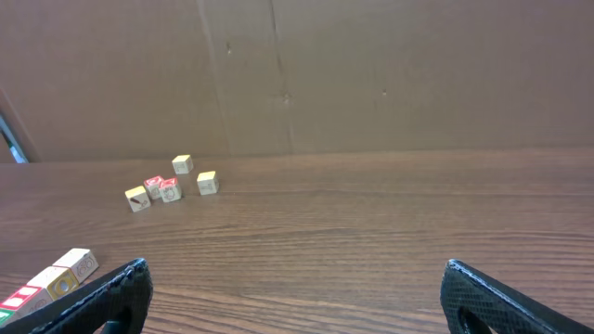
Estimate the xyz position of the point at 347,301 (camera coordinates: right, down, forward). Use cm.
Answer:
(5.3, 13.6, 30.1)

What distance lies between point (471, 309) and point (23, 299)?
426mm

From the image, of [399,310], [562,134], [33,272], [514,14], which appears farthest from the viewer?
[562,134]

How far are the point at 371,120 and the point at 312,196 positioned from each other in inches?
8.31

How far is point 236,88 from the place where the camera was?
625 mm

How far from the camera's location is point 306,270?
1.133 ft

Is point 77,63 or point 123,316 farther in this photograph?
point 77,63

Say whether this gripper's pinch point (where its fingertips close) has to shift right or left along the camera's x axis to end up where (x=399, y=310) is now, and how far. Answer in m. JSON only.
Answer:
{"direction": "right", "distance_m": 0.100}

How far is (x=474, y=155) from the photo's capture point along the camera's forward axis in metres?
0.542

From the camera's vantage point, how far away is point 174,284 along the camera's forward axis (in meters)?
0.353

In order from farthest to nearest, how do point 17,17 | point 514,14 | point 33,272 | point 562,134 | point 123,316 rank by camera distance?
point 17,17 → point 562,134 → point 514,14 → point 33,272 → point 123,316

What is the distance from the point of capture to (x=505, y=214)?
385 millimetres

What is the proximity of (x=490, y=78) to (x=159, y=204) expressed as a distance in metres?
0.615

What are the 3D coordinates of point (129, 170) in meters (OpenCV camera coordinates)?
(-0.384, 0.011, 0.698)

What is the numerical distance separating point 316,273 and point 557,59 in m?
0.510

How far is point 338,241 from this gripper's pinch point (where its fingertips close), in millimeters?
300

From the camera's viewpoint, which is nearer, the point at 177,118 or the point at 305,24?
the point at 305,24

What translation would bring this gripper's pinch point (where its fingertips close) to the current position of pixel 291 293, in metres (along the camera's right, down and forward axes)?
(-0.002, 0.101, 0.223)

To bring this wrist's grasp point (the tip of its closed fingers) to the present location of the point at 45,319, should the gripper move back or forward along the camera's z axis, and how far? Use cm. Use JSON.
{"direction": "back", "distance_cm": 3.6}

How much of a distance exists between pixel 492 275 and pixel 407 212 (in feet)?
0.421

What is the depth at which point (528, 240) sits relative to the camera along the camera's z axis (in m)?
0.340

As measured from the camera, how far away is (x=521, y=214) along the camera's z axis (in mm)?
381

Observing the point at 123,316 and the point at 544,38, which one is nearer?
the point at 123,316

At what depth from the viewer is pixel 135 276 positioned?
85 mm

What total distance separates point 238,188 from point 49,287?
28.9 cm

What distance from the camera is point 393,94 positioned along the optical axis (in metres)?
0.560

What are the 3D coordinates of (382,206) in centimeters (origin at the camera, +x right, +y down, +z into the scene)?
(12.9, 6.0, 43.9)
